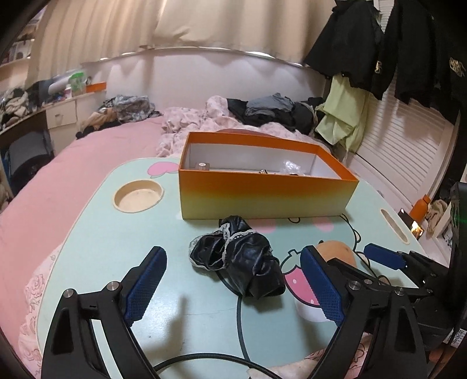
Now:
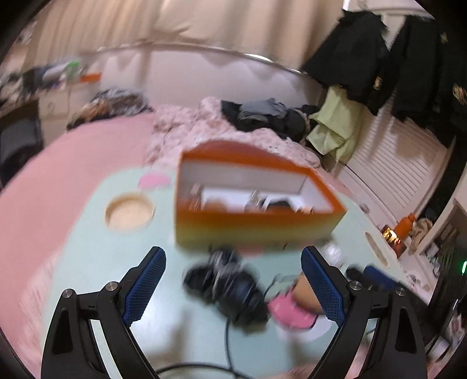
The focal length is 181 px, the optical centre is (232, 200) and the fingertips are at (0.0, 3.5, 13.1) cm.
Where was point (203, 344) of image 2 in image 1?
[211, 327]
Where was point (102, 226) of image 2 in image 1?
[110, 208]
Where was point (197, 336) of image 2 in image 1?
[205, 317]
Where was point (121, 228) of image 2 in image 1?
[130, 210]
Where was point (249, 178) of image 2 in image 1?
[258, 158]
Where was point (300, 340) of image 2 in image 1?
[317, 319]
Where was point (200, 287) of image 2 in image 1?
[206, 262]
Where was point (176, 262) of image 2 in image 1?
[183, 236]
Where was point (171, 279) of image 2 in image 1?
[178, 255]
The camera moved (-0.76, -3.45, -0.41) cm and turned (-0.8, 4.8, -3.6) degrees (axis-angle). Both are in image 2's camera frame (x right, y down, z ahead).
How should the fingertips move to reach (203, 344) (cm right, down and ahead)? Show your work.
Match in image 1: (211, 327)
Lens distortion: too large to triangulate
Estimated depth: about 12.2 cm
Right of the camera: about -2.7 cm
Down from the camera: about 12.9 cm
From the fingertips = (right, down, depth) - fingertips = (-2.7, 12.9, 12.2) - (0.0, 3.5, 13.1) = (-2.7, 9.4, -0.9) cm
Between the fingers? no
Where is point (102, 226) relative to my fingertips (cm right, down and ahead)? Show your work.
Match in image 1: (110, 208)
Lens distortion: too large to triangulate
Estimated depth: about 18.9 cm
Right of the camera: about -17.1 cm
Down from the camera: about 3.3 cm
From the fingertips = (right, down, depth) - fingertips = (-17.1, 3.3, 18.9) - (0.0, 3.5, 13.1) = (-17.1, -0.2, 5.8) cm
Between the fingers? no
